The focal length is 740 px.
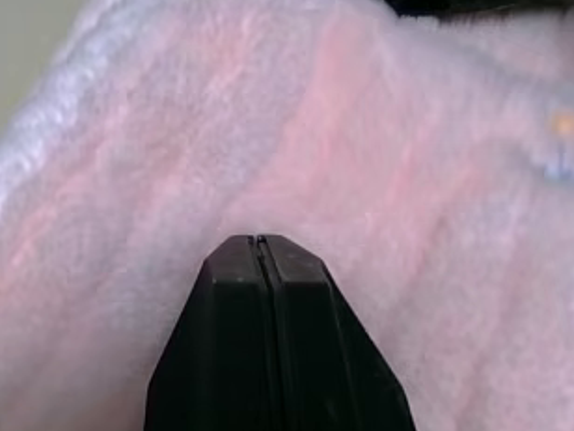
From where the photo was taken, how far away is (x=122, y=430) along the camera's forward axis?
114mm

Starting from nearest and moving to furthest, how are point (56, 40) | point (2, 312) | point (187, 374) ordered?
point (187, 374), point (2, 312), point (56, 40)

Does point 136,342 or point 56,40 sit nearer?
point 136,342

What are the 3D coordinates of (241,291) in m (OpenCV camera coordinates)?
(-0.006, 0.010, 0.096)

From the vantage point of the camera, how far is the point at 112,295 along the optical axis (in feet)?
0.401

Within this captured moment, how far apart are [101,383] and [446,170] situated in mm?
68

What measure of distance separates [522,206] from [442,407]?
3.7 cm

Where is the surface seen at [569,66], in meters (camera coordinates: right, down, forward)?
(0.059, -0.032, 0.164)

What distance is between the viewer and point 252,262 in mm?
107

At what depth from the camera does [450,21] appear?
17.7 centimetres

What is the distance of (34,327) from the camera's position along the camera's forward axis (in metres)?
0.118

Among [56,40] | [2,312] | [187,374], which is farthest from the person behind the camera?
[56,40]

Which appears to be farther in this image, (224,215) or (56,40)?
(56,40)

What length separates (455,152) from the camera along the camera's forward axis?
13.3cm

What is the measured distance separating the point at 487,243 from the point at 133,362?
0.060 metres

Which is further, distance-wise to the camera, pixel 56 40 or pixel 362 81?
pixel 56 40

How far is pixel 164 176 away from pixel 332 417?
65 mm

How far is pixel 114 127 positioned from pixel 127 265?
0.027 metres

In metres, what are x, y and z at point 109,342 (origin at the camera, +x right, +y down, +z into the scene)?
(-0.029, 0.021, 0.119)

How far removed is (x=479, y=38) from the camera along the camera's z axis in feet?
0.574

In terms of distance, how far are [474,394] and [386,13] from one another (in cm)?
7.8

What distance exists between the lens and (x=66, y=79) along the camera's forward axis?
138 millimetres

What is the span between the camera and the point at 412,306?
118 millimetres
